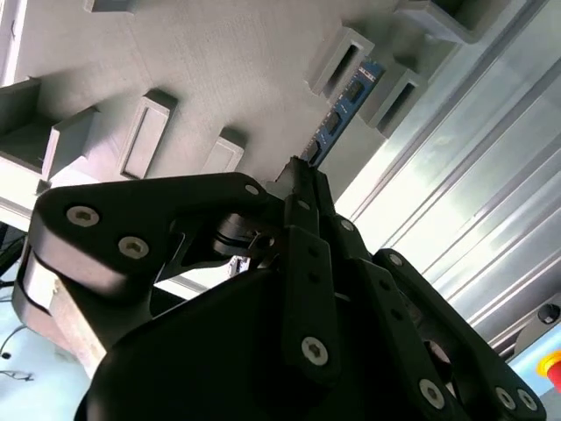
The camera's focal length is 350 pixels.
The range from the camera to the spot at (509, 371) is nine centimetres.
Measured from the camera, the spot at (479, 358) is nine centimetres away.
The range from the camera to the spot at (332, 173) is twenty-three centimetres.
The z-distance from the camera to the spot at (192, 86) is twenty centimetres.
Of the spot at (423, 392) and the spot at (123, 110), nearest the camera position is the spot at (423, 392).
